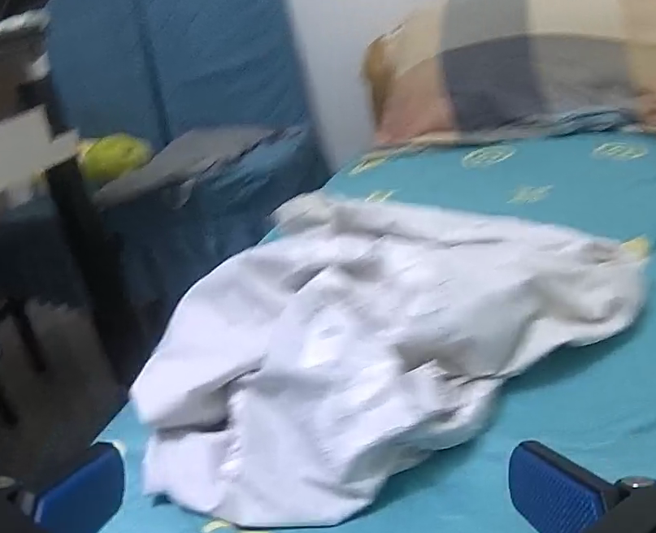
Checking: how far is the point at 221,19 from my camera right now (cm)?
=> 133.2
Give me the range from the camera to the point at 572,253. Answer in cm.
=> 43.3
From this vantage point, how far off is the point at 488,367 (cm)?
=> 35.9
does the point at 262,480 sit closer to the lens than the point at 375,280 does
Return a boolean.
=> true
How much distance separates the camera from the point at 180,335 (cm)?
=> 41.1
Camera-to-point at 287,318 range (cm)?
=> 37.1
